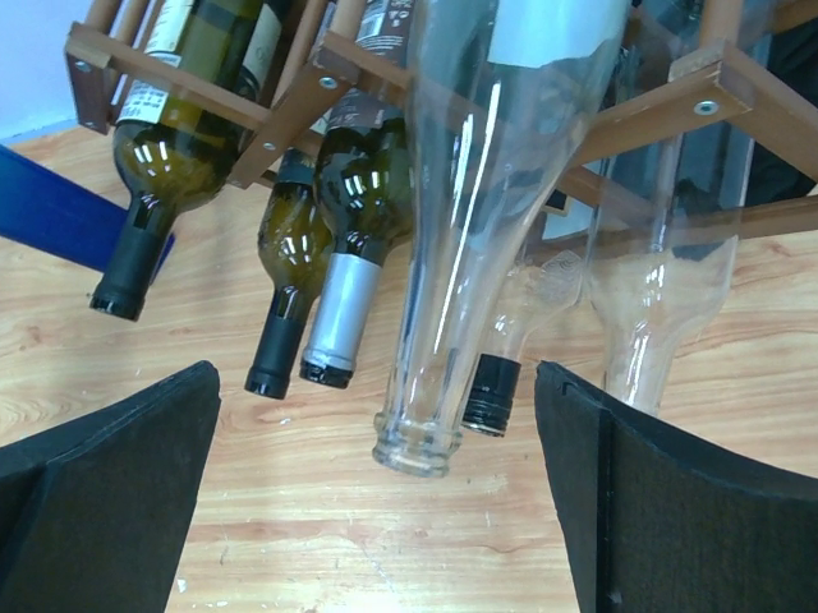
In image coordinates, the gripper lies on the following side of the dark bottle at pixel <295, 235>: right.
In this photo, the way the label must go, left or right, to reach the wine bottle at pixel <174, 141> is left.
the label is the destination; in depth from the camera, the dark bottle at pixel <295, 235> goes closer
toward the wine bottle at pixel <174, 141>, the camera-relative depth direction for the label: farther
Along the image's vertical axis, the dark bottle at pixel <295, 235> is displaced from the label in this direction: down.
